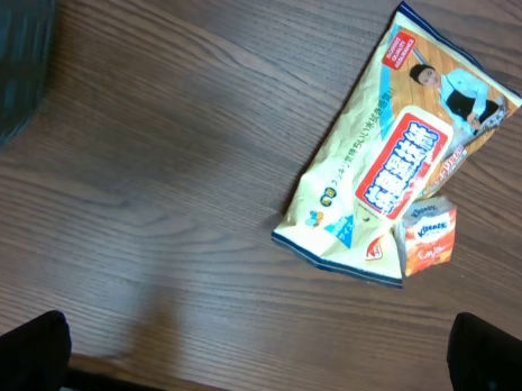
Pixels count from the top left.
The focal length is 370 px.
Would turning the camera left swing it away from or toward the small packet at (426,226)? away from
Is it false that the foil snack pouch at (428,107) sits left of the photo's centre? yes
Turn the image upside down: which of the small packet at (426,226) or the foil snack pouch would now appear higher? the small packet
